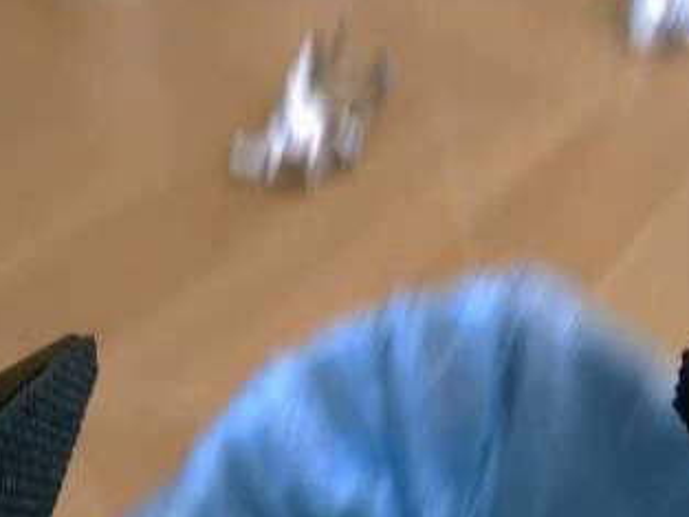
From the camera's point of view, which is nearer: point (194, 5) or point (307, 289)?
point (307, 289)
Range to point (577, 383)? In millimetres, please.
306 millimetres
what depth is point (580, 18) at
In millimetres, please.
1048 millimetres
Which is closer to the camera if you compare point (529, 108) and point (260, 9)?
point (529, 108)
